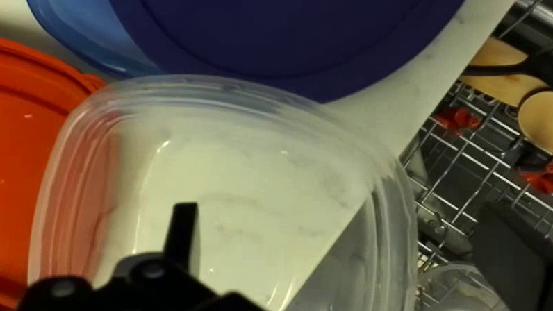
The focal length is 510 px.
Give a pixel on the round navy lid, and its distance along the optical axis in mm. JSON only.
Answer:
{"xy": [294, 0], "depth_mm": 244}

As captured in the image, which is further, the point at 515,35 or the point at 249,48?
the point at 515,35

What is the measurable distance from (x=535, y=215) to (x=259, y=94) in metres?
0.48

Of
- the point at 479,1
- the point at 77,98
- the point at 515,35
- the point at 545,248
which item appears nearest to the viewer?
the point at 545,248

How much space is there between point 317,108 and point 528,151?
427mm

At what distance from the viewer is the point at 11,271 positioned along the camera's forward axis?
1.035 ft

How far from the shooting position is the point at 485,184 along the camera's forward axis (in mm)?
606

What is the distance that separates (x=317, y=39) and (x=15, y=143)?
19.8 centimetres

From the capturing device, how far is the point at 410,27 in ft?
0.77

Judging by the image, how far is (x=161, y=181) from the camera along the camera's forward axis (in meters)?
0.28

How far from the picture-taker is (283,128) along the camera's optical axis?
9.93 inches

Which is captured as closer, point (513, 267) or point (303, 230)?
point (513, 267)

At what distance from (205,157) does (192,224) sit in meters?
0.14

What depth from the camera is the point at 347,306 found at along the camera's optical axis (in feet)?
0.84

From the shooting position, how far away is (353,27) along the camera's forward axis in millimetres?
240

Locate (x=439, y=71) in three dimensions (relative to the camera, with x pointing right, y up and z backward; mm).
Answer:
(76, 39, -245)

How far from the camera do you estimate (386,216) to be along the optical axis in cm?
23.4

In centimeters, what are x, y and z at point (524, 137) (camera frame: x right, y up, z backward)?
(27.2, 1.9, -58.1)
